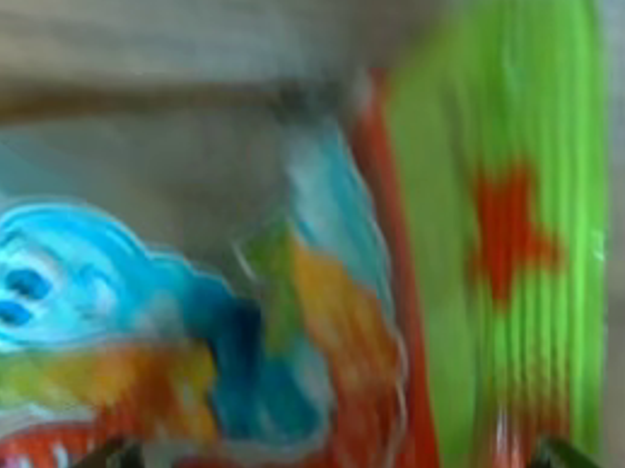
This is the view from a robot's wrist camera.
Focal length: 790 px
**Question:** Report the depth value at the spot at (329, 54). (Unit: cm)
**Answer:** About 11.1 centimetres.

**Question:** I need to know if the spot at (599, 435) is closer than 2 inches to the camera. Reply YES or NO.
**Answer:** NO

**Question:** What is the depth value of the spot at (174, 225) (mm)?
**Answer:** 107 millimetres or so.

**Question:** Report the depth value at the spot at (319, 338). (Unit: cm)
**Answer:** Roughly 10.4 centimetres from the viewpoint.

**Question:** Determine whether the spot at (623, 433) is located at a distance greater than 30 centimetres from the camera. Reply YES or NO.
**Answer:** NO

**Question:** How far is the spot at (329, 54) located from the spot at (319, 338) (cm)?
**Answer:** Approximately 4.0 centimetres.

